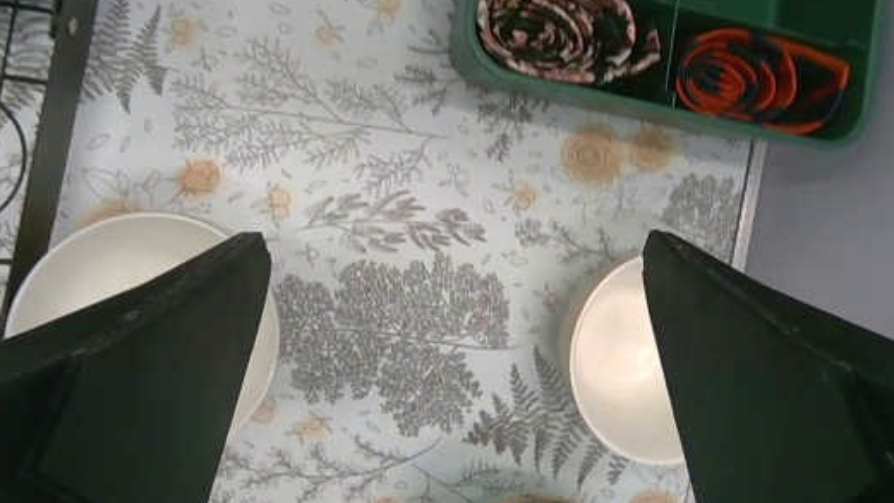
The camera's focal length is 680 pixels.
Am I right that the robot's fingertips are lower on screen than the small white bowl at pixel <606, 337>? No.
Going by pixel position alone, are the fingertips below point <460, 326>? No.
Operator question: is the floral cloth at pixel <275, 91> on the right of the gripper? no
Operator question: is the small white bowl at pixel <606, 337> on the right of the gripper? yes
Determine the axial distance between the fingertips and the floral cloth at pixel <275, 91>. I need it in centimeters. That'd be 19.4 cm.
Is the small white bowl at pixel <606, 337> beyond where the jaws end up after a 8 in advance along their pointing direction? no
